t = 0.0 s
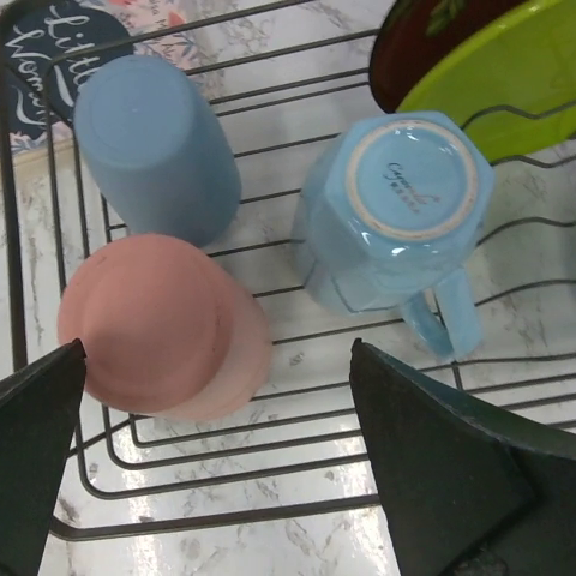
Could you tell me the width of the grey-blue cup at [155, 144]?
Roughly 6.2 cm.
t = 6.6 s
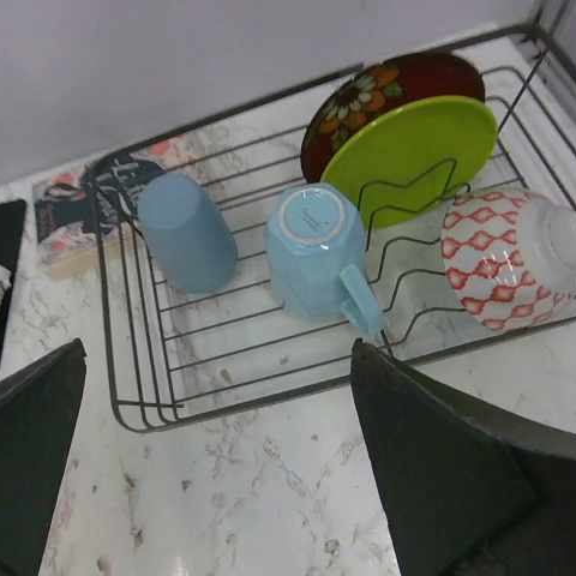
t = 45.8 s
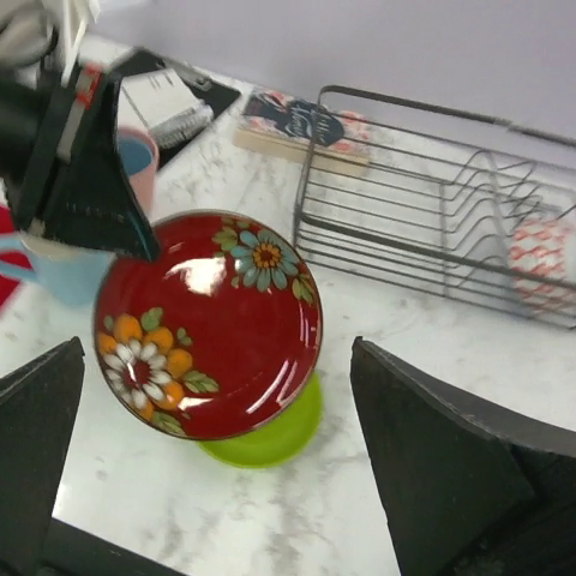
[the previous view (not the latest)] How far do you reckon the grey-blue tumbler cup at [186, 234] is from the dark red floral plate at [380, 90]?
roughly 18.3 cm
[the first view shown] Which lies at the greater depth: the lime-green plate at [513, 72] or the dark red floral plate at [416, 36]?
That's the dark red floral plate.
